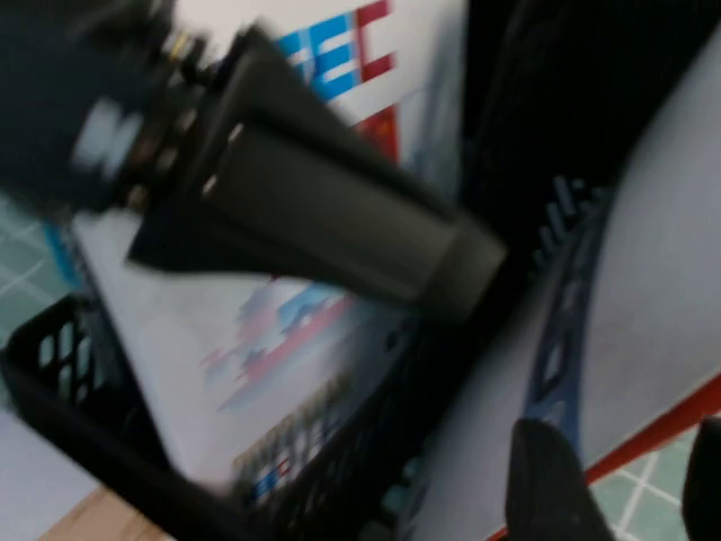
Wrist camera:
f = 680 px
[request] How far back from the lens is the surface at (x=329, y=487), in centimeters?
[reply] 34.1
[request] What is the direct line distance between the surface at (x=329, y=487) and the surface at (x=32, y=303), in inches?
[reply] 11.0
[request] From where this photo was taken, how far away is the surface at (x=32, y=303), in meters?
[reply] 0.492
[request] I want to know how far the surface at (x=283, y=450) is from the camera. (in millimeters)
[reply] 352
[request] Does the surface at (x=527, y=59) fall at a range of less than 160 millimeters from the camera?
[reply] no
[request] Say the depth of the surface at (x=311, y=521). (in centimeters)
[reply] 33.4
